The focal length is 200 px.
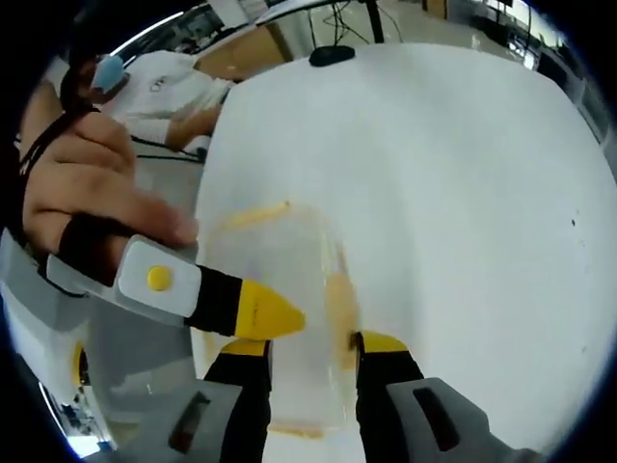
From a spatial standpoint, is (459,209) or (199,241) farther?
(199,241)

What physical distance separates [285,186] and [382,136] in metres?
0.138

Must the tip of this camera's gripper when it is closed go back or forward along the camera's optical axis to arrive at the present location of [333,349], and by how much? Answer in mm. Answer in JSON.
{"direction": "forward", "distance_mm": 50}

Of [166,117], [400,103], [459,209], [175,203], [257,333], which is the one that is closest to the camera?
[257,333]

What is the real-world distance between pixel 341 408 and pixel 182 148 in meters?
0.754

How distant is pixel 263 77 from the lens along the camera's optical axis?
36.4 centimetres

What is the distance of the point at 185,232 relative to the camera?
75mm

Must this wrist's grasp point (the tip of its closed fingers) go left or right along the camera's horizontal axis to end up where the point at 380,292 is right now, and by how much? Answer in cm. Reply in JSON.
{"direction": "right", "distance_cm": 5.3}

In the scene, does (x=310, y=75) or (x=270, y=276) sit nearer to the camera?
(x=270, y=276)

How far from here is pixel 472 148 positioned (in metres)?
0.182

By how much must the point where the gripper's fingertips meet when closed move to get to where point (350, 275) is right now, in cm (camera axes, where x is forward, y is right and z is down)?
(6.5, 2.6, -1.9)

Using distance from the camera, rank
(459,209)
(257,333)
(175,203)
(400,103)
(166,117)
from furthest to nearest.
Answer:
(166,117) > (175,203) > (400,103) > (459,209) > (257,333)

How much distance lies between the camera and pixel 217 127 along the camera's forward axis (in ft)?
1.131

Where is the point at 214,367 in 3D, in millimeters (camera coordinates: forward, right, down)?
(61, -38, 50)

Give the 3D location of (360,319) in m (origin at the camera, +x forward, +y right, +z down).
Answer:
(0.179, 0.046, 0.078)

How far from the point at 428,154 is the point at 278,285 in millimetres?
231

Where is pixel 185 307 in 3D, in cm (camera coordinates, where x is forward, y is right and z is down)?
(5.8, -4.4, 2.4)

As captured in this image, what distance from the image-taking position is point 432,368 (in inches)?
5.56

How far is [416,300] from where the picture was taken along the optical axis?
16.7 cm

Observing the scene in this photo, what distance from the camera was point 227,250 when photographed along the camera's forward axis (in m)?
0.247

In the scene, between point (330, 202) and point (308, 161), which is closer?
point (330, 202)

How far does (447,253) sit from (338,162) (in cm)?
15.9

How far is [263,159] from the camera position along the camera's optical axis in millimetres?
270

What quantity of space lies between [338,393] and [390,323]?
91 mm

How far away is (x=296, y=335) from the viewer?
0.193 meters

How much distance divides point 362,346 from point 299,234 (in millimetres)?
150

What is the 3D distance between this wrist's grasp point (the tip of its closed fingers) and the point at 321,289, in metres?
0.070
